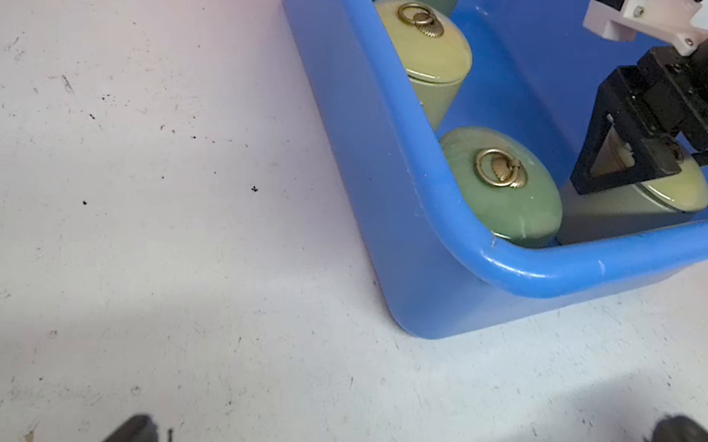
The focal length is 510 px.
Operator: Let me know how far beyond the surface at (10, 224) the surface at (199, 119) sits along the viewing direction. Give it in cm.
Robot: by 7.3 cm
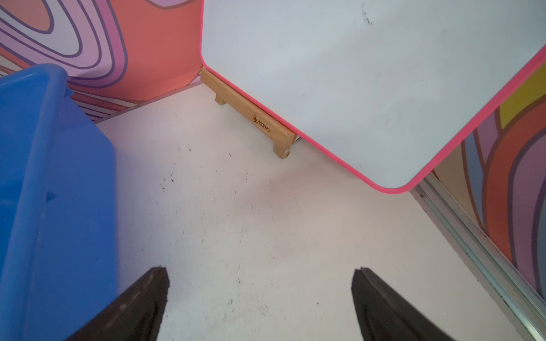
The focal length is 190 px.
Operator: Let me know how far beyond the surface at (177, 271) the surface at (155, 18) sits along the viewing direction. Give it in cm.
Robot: by 8.1 cm
